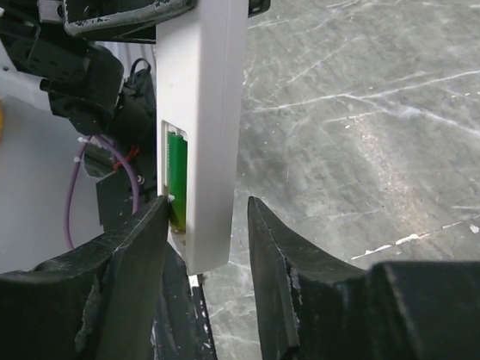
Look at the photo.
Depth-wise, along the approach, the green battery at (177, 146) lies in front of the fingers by 0.010m.
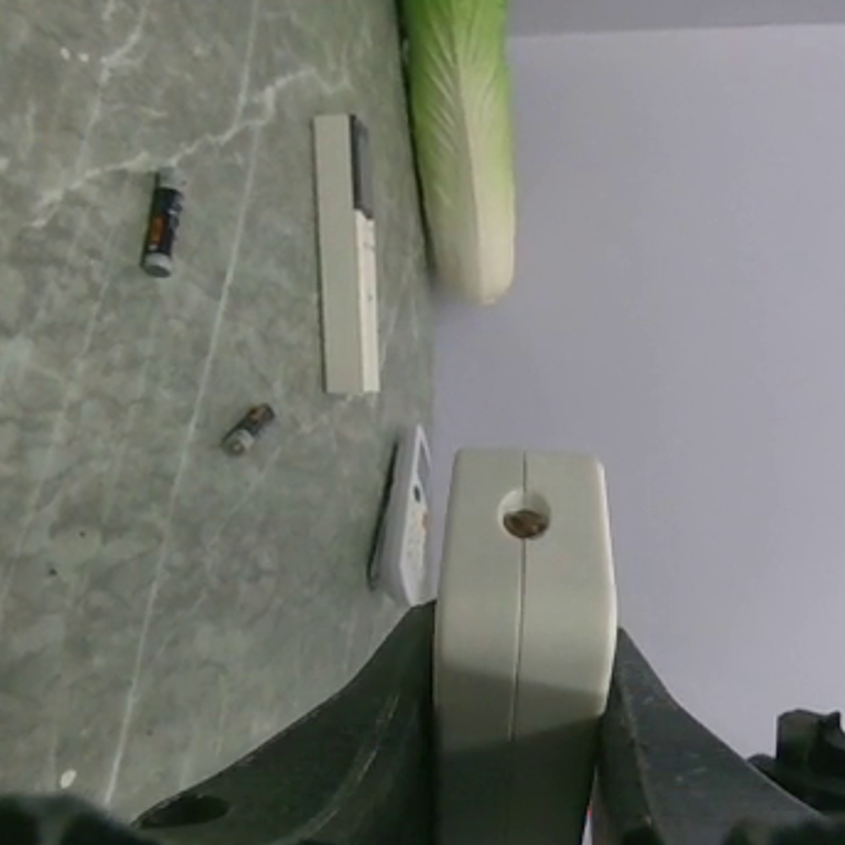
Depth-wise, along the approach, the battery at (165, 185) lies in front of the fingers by 0.239m.
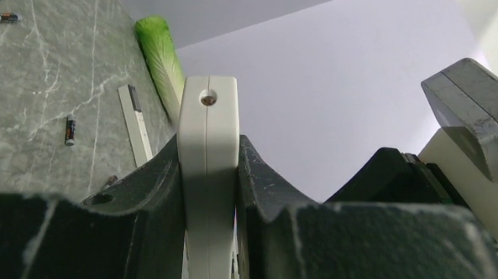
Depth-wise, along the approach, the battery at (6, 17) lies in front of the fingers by 0.210m.
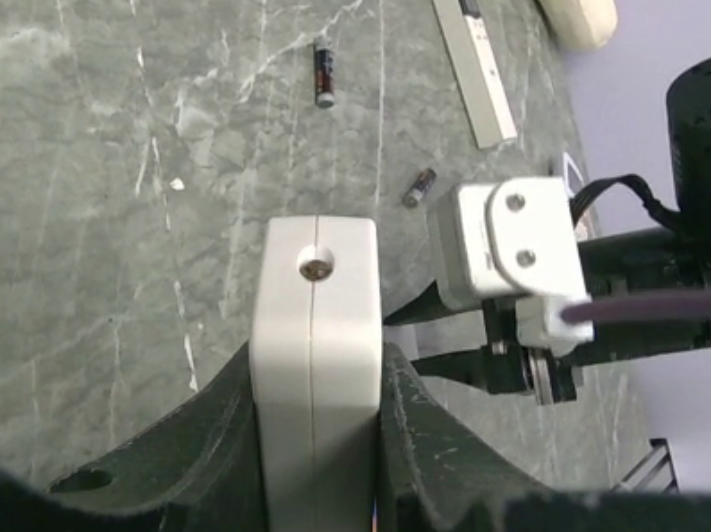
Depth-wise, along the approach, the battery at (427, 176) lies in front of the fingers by 0.264m.
